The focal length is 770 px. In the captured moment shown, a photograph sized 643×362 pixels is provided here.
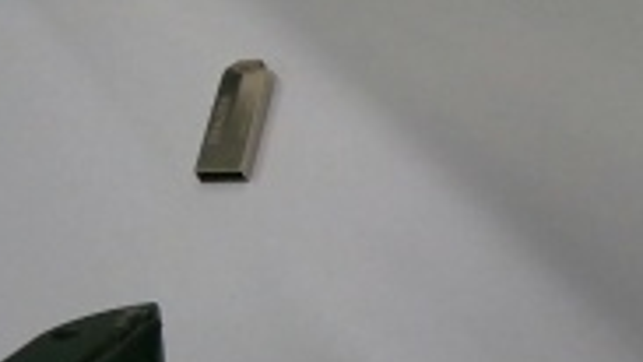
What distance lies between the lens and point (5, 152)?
0.217 m

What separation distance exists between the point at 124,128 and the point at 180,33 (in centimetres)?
3.7

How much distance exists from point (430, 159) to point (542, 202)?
3.0 centimetres

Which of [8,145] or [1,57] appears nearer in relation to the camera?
[8,145]

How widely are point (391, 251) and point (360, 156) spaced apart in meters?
0.030

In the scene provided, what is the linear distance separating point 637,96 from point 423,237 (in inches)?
2.54

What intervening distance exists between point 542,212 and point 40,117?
0.450 ft

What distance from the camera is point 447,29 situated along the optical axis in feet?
0.688

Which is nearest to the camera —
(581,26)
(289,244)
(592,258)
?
(592,258)

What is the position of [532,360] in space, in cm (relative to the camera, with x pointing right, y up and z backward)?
(4.1, -3.5, -14.1)

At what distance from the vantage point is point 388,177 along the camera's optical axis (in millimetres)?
181

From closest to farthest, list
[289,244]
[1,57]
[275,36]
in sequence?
[289,244]
[275,36]
[1,57]

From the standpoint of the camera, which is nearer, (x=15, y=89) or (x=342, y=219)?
(x=342, y=219)

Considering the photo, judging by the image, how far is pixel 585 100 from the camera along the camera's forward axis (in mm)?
182

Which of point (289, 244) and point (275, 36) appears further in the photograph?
point (275, 36)

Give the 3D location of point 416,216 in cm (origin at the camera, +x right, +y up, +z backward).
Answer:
(2.2, -0.8, -17.1)

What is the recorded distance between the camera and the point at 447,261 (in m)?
0.161

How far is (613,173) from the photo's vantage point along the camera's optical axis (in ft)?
0.543

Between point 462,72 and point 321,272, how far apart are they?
0.067 metres

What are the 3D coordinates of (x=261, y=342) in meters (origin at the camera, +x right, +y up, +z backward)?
(-0.012, -0.033, -0.159)

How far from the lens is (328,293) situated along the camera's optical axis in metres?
0.163

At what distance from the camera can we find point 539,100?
0.186m

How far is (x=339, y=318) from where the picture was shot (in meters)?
0.159
